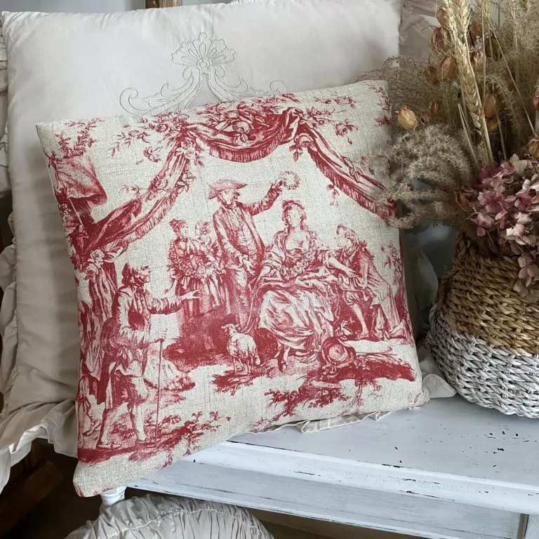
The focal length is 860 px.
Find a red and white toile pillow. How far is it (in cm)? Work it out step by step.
Pixel: (229, 275)
Opposite edges: (91, 494), (352, 84)
Apparent size = sqrt((352 - 91)^2 + (494 - 84)^2) = 486 px
Physical size ≈ 55.0 cm
Distance from the camera = focal length * physical size / apparent size = 860 * 55.0 / 486 = 97.3 cm
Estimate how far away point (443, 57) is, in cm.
95.7
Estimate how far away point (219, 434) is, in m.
0.970
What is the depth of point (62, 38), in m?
1.090
